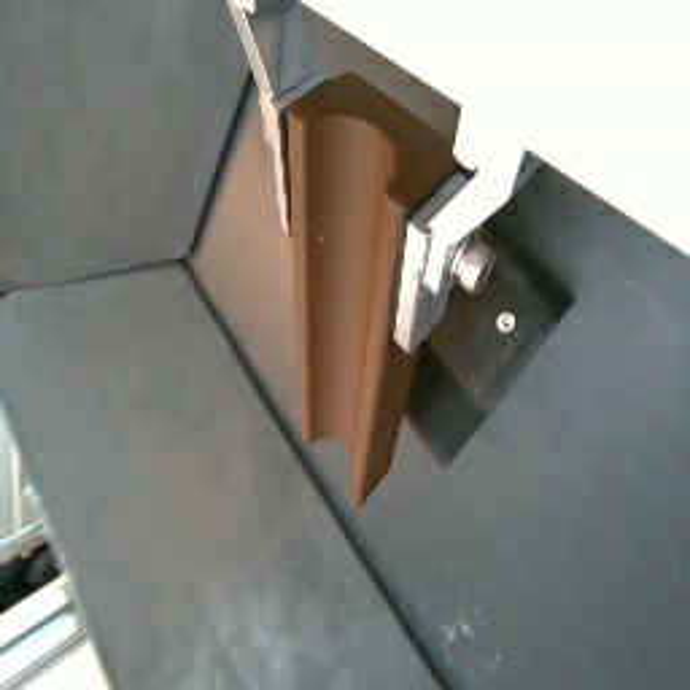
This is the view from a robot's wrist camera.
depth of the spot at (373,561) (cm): 35.9
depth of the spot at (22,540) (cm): 83.3
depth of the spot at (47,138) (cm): 38.5
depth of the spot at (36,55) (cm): 35.3
